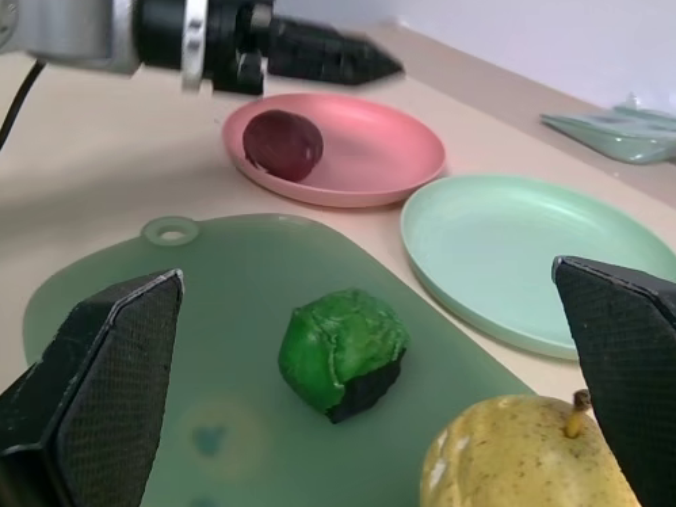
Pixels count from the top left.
Input: Which is at a greater distance from the camera, the point at 623,247 or the pink plate at 375,152? Format: JSON
Output: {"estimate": "pink plate at 375,152"}
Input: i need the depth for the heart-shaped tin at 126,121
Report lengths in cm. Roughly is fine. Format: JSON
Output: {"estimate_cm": null}
Input: Could you work out the distance between the point at 436,359 and the point at 251,41 in cm? Roughly is fine. Format: JSON
Output: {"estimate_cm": 21}
